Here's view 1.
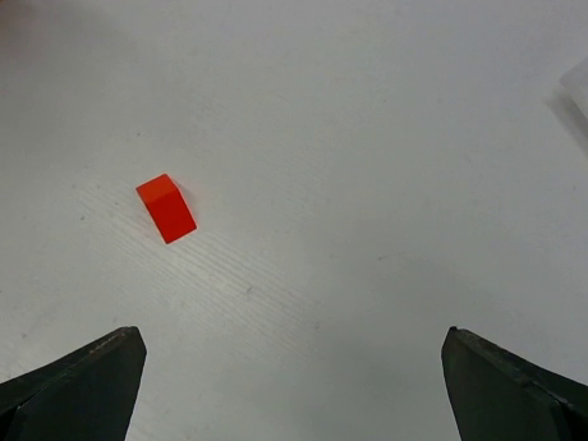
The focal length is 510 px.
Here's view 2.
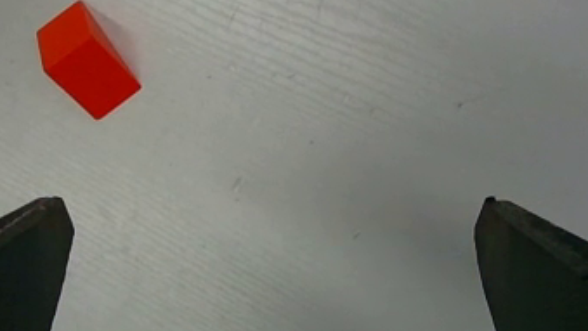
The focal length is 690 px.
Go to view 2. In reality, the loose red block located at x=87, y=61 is 3 centimetres wide.
